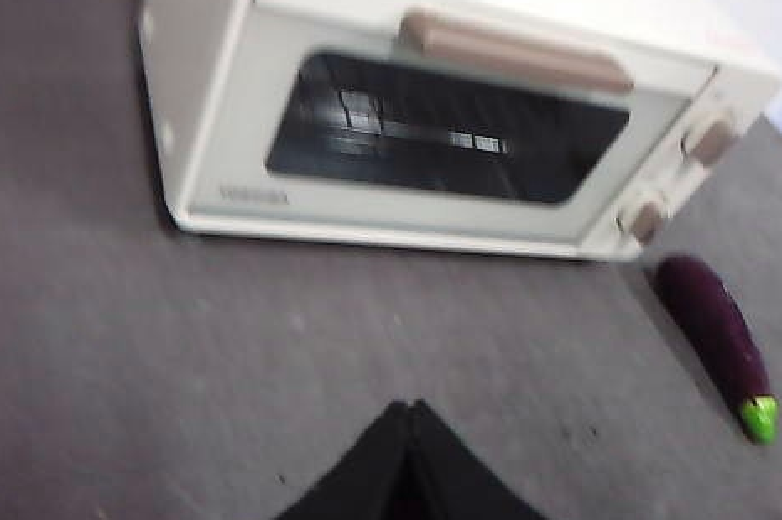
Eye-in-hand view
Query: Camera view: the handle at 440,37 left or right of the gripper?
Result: right
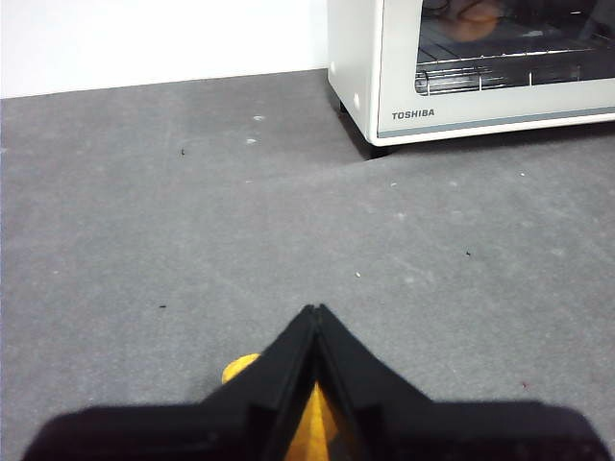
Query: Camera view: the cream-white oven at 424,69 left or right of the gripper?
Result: right
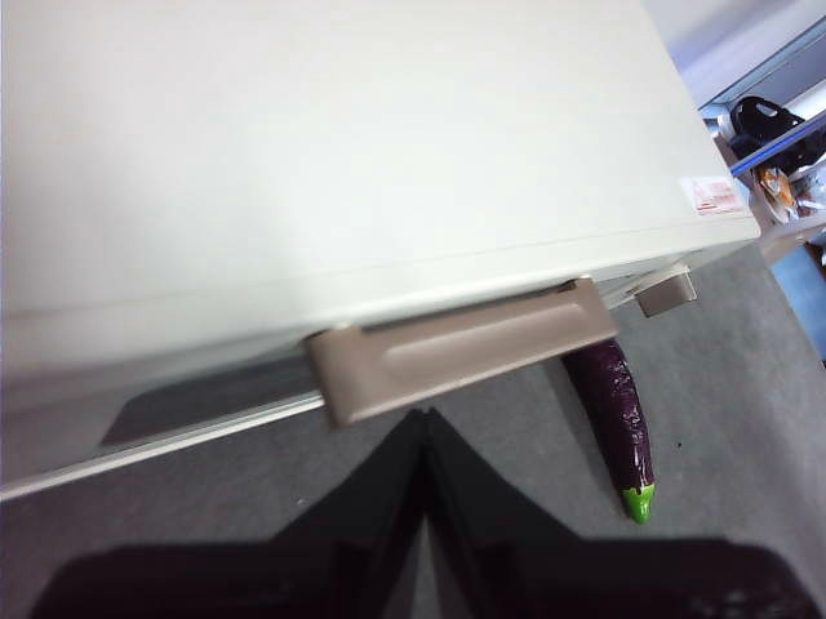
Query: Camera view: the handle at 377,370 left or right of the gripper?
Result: left
